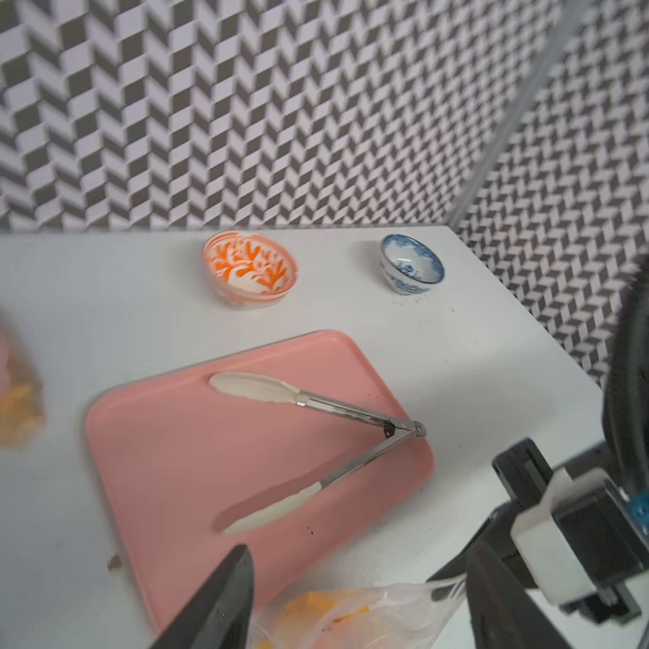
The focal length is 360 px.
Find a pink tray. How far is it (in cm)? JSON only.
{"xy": [190, 449], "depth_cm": 34.7}
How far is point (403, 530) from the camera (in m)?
0.38
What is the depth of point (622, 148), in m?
0.64
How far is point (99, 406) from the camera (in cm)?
33.8
